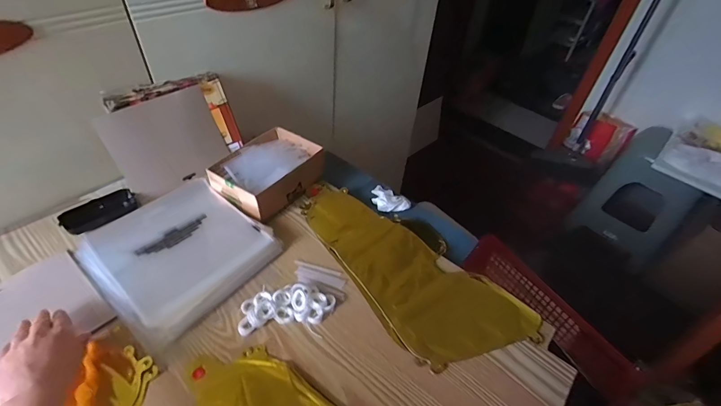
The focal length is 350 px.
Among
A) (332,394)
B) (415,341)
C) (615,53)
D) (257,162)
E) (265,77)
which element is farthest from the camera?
(615,53)

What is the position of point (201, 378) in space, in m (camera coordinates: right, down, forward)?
(-0.200, 0.221, 0.445)

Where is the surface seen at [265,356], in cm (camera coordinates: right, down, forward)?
(-12.7, 20.4, 46.9)

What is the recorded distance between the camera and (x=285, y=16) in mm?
853

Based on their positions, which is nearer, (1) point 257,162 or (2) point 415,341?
(2) point 415,341

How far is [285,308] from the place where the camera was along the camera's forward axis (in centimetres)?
51.5

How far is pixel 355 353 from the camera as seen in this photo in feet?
1.600

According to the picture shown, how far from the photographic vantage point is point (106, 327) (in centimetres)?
48.5

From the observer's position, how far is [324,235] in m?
0.629

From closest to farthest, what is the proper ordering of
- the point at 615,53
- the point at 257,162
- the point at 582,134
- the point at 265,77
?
the point at 257,162 < the point at 265,77 < the point at 615,53 < the point at 582,134

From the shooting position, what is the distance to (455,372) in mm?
478

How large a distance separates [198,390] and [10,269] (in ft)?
1.215

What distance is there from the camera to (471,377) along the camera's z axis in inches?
18.74

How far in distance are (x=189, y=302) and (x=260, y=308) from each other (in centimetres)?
10.2

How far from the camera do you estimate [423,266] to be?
0.581 metres

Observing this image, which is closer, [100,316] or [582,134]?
[100,316]

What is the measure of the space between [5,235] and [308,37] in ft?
2.384

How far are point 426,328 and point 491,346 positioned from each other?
0.097 m

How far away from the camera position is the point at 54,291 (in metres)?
0.524

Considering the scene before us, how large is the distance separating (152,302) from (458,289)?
45.1 cm

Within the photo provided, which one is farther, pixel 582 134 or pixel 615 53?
pixel 582 134

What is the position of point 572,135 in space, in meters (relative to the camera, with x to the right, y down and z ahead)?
(1.182, -0.377, 1.971)

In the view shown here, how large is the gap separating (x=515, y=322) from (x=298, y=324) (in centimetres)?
32.7
